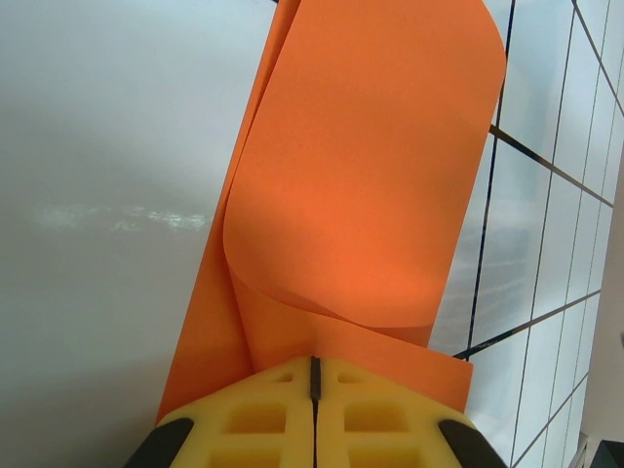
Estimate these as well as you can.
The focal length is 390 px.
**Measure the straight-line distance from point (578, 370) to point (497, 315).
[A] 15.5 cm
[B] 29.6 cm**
B

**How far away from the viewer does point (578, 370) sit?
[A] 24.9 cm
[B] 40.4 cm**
B

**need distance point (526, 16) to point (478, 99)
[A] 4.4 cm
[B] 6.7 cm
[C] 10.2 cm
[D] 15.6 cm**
B

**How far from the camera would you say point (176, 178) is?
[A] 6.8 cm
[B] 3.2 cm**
A

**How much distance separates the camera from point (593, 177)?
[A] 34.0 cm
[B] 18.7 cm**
A

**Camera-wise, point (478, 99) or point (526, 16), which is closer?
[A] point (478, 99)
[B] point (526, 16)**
A

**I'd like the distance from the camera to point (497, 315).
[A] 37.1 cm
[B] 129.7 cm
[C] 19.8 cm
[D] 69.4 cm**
C

